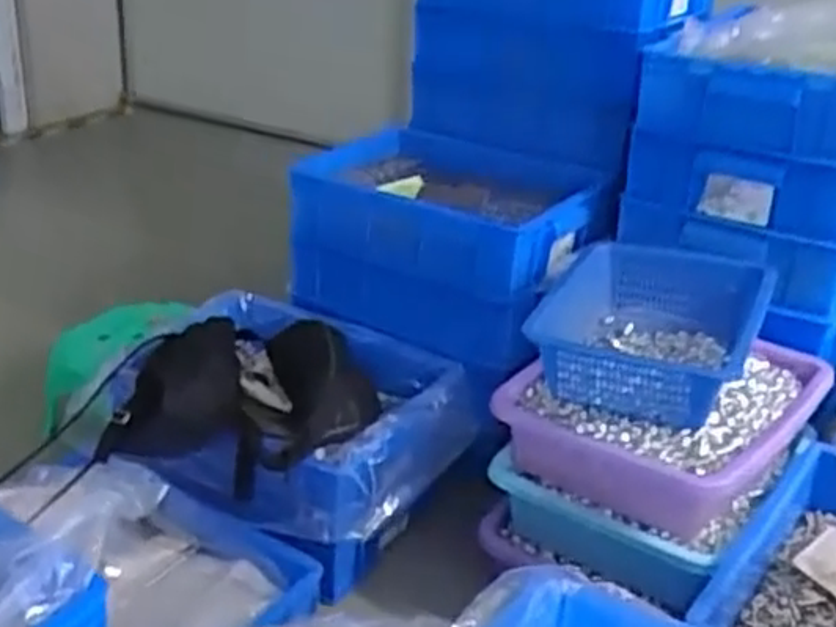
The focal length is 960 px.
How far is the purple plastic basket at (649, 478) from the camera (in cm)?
117.6
